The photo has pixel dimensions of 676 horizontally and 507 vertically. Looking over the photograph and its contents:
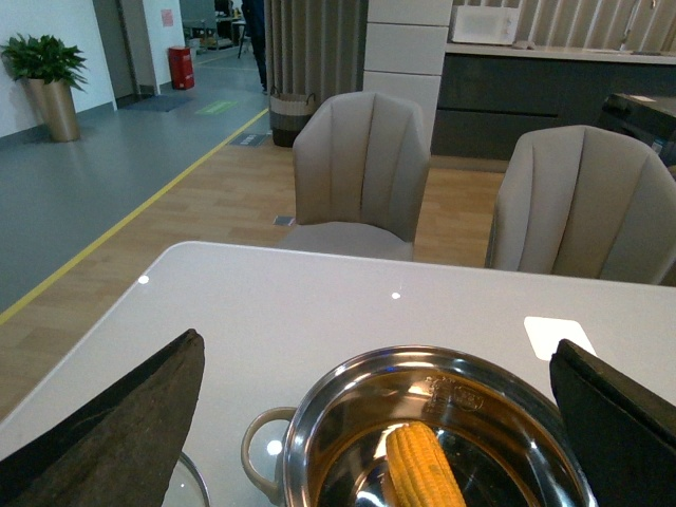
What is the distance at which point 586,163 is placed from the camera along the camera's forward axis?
3.288 ft

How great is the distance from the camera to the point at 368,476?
38.7 cm

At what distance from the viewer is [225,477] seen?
0.43 meters

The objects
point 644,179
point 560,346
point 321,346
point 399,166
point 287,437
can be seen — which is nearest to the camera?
point 560,346

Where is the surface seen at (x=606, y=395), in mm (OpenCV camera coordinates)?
(53, 27, 81)

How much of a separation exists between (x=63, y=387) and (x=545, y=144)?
3.475 ft

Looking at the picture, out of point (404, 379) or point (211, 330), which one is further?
point (211, 330)

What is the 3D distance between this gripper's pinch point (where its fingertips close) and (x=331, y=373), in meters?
0.28

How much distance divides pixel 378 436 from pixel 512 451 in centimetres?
11.9

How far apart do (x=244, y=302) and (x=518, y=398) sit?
1.514 ft

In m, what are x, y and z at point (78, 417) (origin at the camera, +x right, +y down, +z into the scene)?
(-0.043, 0.026, 0.069)

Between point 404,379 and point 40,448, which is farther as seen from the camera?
point 404,379

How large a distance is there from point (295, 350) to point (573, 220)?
81.3cm

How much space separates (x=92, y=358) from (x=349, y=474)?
408 mm

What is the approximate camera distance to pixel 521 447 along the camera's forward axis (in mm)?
365

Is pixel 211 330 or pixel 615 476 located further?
pixel 211 330

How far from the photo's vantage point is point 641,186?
980mm

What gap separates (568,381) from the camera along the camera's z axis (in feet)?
0.30

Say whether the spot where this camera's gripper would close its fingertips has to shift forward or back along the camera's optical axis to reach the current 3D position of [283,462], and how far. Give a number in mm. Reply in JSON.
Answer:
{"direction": "forward", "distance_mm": 209}

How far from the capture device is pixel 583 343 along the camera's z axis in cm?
62.9

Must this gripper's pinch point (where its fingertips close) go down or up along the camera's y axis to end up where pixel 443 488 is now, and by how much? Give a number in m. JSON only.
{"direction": "down", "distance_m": 0.162}

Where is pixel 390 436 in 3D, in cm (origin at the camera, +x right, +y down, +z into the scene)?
(5.0, 16.5, 39.0)

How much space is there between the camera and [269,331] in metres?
0.64

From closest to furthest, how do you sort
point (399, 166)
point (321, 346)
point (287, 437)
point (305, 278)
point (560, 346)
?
1. point (560, 346)
2. point (287, 437)
3. point (321, 346)
4. point (305, 278)
5. point (399, 166)

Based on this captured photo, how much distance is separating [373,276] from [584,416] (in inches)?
27.23

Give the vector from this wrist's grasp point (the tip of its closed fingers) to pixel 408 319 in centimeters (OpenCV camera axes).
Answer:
(10.5, 7.4, 56.8)

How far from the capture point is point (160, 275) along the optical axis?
2.530ft
